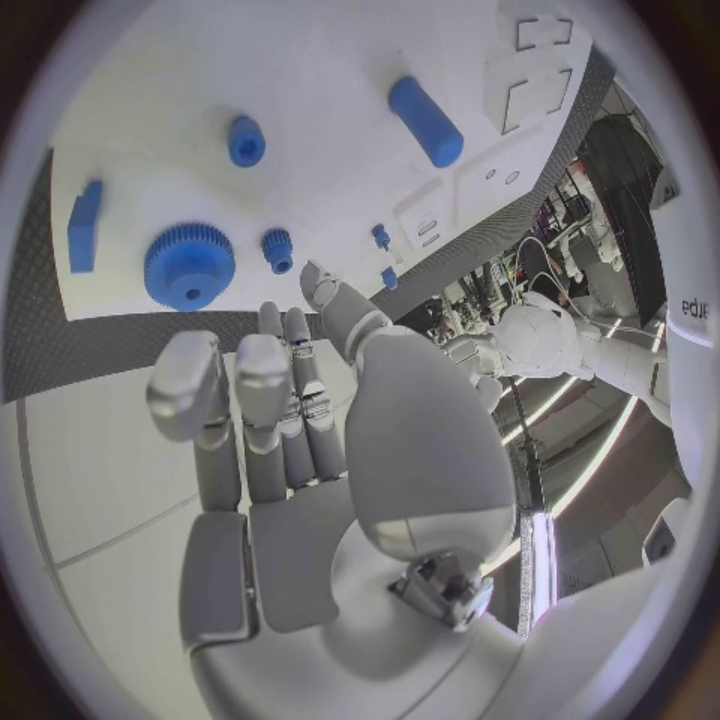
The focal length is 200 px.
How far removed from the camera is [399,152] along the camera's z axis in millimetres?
106

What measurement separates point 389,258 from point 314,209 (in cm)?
14.9

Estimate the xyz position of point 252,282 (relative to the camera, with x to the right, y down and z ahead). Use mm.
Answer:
(-89, -54, 163)

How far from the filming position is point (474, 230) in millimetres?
284

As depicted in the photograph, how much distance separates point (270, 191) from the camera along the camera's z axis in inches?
3.79

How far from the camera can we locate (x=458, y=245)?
0.32 meters

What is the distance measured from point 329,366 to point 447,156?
1215 mm

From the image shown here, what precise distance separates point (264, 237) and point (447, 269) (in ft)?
1.43

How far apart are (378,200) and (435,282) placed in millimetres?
408

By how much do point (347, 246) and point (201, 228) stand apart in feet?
0.43

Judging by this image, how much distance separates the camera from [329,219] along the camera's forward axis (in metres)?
0.14

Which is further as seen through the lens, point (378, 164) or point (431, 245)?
point (431, 245)

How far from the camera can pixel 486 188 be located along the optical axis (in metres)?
0.17

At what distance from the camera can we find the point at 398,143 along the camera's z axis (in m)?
0.10

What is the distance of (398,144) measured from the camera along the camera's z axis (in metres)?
0.10

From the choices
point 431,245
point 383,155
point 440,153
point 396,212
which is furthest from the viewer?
point 431,245

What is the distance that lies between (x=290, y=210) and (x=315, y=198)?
0.02 meters

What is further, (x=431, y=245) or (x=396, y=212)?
(x=431, y=245)

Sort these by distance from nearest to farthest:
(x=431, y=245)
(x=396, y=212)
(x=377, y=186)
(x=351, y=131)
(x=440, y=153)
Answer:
(x=440, y=153) → (x=351, y=131) → (x=377, y=186) → (x=396, y=212) → (x=431, y=245)

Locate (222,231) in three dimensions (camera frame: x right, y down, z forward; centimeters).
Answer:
(-8.1, -6.3, 10.1)

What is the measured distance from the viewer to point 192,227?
0.08 metres

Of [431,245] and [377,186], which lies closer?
[377,186]

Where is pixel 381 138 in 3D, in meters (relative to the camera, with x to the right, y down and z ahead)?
(0.017, -0.104, 0.092)
